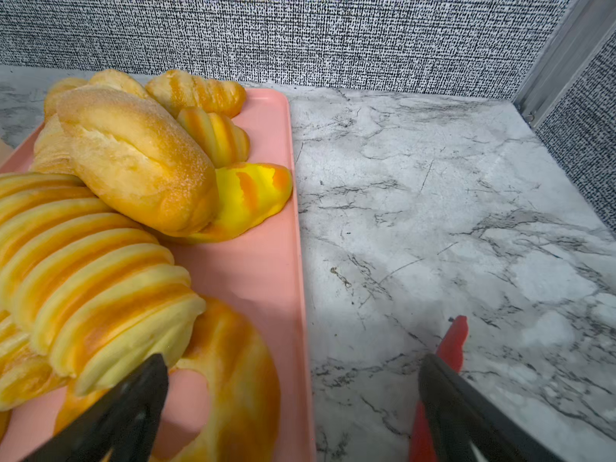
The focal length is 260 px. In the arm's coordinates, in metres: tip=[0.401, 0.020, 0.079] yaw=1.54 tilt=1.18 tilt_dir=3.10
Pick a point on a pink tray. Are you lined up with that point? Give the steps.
Pink tray: at (247, 270)
Going straight down, the gripper lands at: (289, 401)
Offset right in the image ≈ -0.031 m
Offset up in the image ≈ 0.076 m
Image right, in the arm's axes = (cos(yaw), sin(yaw)) = (cos(1.54), sin(1.54)) = (0.031, 1.000)
Image up, in the arm's axes = (-sin(yaw), cos(yaw)) = (-1.000, 0.031)
Move = offset right * image right + offset up * image up = -0.031 * (0.031, 1.000) + 0.076 * (-1.000, 0.031) = (-0.077, -0.029) m
Goal = tip + move = (0.401, 0.020) + (-0.077, -0.029) = (0.324, -0.009) m
Length of the move = sqrt((-0.077)^2 + (-0.029)^2) = 0.082 m
Lined up (within 0.02 m)? 0.082 >= 0.02, so no
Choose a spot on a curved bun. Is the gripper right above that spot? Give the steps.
Curved bun: at (139, 161)
Going straight down, the gripper lands at: (289, 401)
Offset right in the image ≈ -0.085 m
Offset up in the image ≈ 0.096 m
Image right, in the arm's axes = (cos(yaw), sin(yaw)) = (cos(1.54), sin(1.54)) = (0.031, 1.000)
Image up, in the arm's axes = (-sin(yaw), cos(yaw)) = (-1.000, 0.031)
Move = offset right * image right + offset up * image up = -0.085 * (0.031, 1.000) + 0.096 * (-1.000, 0.031) = (-0.099, -0.082) m
Goal = tip + move = (0.401, 0.020) + (-0.099, -0.082) = (0.302, -0.062) m
Length of the move = sqrt((-0.099)^2 + (-0.082)^2) = 0.129 m
Lined up (within 0.02 m)? 0.129 >= 0.02, so no
